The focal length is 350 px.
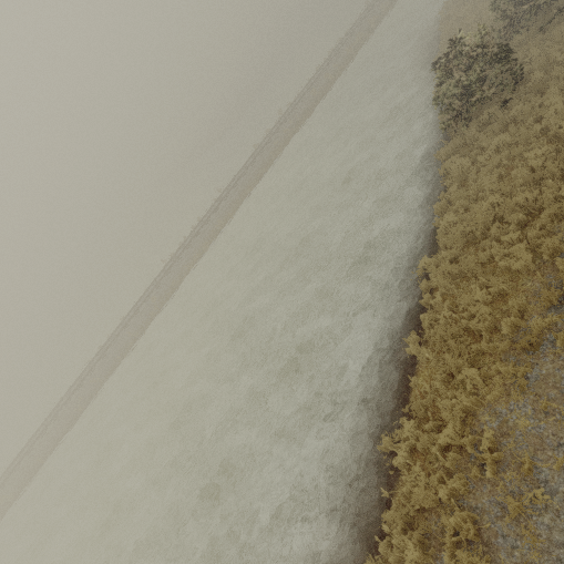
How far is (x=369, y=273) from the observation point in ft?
45.1

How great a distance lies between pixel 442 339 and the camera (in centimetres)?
916

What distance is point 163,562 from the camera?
1225 centimetres

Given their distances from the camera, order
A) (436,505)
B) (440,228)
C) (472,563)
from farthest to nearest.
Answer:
(440,228)
(436,505)
(472,563)

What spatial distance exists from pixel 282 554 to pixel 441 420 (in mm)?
5571

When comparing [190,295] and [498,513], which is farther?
[190,295]

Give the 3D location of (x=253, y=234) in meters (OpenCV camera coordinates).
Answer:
(-2.03, -3.36, 25.35)

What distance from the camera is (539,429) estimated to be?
672cm

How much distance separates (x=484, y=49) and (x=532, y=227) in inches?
278

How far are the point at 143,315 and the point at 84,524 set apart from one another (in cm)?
1475

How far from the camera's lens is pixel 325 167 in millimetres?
23504

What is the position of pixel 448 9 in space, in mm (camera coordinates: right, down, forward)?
(11339, -18529, 24427)

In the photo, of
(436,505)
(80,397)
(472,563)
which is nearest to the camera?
(472,563)

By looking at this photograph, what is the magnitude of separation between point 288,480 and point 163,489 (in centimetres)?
725

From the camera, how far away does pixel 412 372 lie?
31.5ft

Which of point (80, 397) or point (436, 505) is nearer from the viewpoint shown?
point (436, 505)

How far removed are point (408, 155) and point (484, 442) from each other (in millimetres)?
13827

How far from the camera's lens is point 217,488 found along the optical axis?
12570 mm

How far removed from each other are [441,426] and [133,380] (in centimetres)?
2226

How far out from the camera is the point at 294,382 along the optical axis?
1308 cm

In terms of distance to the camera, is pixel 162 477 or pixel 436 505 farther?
pixel 162 477

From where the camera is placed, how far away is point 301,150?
29074 millimetres
